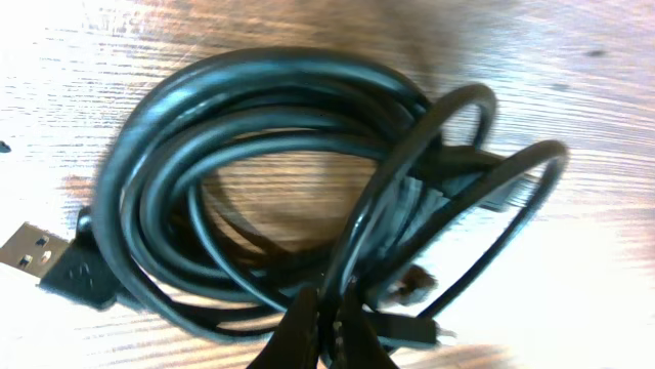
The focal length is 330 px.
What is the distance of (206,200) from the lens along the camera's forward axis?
0.372 feet

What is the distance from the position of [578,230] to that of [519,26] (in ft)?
0.46

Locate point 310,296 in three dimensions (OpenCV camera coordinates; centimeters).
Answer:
(-0.4, 2.8, 8.3)

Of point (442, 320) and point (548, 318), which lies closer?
point (442, 320)

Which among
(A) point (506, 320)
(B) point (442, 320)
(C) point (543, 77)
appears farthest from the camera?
(A) point (506, 320)

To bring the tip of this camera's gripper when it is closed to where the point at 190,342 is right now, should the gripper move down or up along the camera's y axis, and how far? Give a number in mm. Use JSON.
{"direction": "down", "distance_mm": 35}

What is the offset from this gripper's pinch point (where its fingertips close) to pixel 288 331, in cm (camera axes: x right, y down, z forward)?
(-0.7, -0.5, -2.9)

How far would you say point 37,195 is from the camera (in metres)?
0.10

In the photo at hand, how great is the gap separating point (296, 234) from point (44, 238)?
0.08m

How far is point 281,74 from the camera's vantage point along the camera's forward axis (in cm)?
9.1

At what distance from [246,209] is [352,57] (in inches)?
2.50

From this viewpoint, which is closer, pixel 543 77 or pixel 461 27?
pixel 461 27

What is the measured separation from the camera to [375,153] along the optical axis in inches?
4.20

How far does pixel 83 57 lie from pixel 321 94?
63mm

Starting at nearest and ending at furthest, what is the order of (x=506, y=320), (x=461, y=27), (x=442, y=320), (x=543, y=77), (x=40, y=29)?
(x=40, y=29) < (x=461, y=27) < (x=543, y=77) < (x=442, y=320) < (x=506, y=320)

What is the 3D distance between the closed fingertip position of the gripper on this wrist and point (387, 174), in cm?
4.1

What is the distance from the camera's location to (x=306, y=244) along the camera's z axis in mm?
136

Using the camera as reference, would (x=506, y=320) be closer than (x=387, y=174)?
No

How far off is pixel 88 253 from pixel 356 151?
86mm

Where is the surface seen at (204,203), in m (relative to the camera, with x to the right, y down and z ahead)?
(-0.042, 0.006, 0.114)

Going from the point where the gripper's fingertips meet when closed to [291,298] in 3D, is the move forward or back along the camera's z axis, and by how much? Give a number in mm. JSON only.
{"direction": "forward", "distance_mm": 32}

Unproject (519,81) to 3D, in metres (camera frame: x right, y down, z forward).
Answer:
(0.075, -0.041, 0.129)

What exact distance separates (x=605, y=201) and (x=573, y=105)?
0.267ft

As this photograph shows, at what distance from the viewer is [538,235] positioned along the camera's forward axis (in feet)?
0.61

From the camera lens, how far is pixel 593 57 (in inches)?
5.30

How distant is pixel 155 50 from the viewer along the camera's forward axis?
88 millimetres

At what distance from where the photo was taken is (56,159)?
0.09 metres
